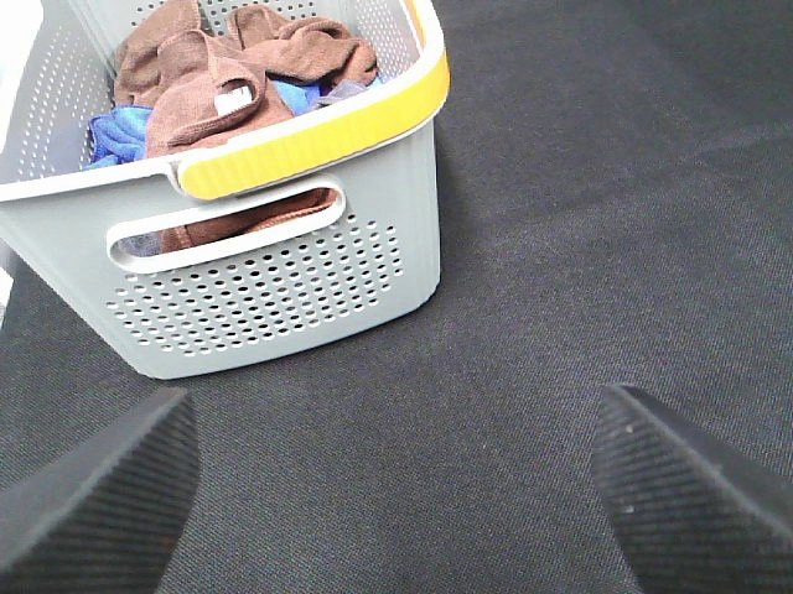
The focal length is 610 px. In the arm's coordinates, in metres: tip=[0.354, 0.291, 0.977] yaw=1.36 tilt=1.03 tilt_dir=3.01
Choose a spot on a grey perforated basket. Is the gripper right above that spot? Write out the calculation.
Grey perforated basket: pixel (249, 302)
Where the gripper would land: below the picture
Error right in the picture: about -0.107 m
Error up in the picture: about 0.163 m
Picture right, in the arm's axes = (cos(yaw), sin(yaw)) = (cos(1.36), sin(1.36)) = (0.209, 0.978)
Picture up, in the arm's axes = (-sin(yaw), cos(yaw)) = (-0.978, 0.209)
Move = error right * picture right + error up * picture up = -0.107 * (0.209, 0.978) + 0.163 * (-0.978, 0.209) = (-0.182, -0.071) m
Target = tip + move = (0.354, 0.291) + (-0.182, -0.071) = (0.172, 0.220) m
Distance to move = sqrt((-0.182)^2 + (-0.071)^2) = 0.195 m
Lined up (within 0.02 m)? 0.195 >= 0.02, so no
